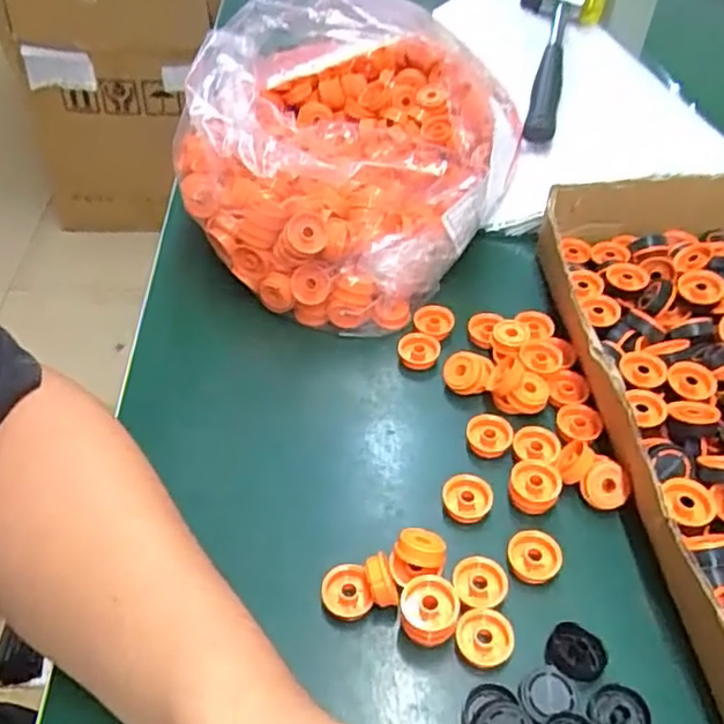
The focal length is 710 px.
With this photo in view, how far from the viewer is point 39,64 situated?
5.147 ft

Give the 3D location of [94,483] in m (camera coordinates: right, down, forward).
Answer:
(-0.116, 0.052, 0.306)

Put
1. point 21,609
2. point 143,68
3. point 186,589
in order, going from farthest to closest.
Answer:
point 143,68 > point 21,609 > point 186,589

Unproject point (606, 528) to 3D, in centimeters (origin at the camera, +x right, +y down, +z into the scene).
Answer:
(12.9, 8.7, 37.3)

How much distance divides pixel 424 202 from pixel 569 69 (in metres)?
0.238

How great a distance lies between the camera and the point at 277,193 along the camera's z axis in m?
0.467

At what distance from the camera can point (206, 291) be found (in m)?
0.479

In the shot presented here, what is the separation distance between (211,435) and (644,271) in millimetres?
288

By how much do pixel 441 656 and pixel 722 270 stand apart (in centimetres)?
28.2

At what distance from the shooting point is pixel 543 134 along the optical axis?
55.8 centimetres

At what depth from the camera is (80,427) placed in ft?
1.088

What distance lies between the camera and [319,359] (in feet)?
1.498

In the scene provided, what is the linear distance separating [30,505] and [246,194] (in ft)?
0.791

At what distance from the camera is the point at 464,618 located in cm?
33.3

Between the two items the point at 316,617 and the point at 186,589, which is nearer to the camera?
the point at 186,589

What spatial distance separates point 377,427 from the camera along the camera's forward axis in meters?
0.420

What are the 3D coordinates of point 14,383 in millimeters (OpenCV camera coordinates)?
(-161, 10, 329)

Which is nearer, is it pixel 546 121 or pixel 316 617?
pixel 316 617

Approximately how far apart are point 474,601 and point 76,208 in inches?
67.65

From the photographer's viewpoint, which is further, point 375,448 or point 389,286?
point 389,286

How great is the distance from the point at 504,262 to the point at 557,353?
0.426ft

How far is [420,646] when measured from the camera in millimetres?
328

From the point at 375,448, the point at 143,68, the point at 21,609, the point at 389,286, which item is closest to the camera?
the point at 21,609
